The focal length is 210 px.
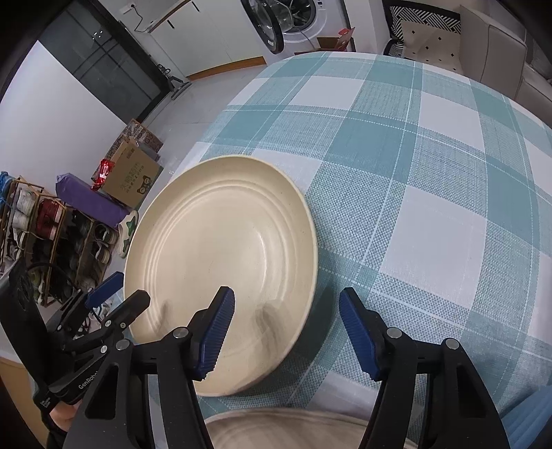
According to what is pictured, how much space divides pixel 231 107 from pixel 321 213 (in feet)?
0.74

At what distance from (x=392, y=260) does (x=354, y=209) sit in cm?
4.7

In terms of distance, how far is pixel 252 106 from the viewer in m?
0.24

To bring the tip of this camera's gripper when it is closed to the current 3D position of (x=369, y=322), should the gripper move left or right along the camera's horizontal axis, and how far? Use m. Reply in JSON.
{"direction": "right", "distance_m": 0.035}

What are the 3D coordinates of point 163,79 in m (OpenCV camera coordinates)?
(-1.250, -1.623, 1.420)

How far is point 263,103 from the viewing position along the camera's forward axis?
23.6cm

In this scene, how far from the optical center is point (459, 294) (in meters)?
0.10

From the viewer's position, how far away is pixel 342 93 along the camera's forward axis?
7.84 inches

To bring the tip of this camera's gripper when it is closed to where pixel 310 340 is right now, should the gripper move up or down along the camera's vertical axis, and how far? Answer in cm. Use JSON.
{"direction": "down", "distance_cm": 3.1}

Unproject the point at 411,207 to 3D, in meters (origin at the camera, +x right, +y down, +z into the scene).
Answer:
(0.092, -0.023, 0.135)

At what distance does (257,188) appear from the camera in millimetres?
168

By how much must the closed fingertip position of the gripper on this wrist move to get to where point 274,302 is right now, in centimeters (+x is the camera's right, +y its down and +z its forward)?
(-0.9, 0.5, 0.8)

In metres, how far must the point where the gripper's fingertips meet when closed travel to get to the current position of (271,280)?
0.02

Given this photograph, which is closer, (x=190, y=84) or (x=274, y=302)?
(x=274, y=302)

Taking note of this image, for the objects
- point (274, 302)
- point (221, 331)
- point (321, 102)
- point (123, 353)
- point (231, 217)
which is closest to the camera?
point (123, 353)

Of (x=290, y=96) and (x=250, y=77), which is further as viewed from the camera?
(x=250, y=77)

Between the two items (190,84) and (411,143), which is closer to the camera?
(411,143)

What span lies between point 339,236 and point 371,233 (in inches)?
0.89

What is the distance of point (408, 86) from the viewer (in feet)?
0.57

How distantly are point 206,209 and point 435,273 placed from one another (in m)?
0.19

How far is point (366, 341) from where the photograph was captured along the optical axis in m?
0.07

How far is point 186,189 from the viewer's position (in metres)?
0.19

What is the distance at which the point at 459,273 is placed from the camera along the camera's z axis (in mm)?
108

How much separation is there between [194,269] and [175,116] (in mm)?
1793

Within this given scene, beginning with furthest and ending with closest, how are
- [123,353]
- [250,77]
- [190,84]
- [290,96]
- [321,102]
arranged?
[190,84]
[250,77]
[290,96]
[321,102]
[123,353]

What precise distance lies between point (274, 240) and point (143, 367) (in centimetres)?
11.6

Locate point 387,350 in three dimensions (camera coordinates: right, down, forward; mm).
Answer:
(39, 42, 66)
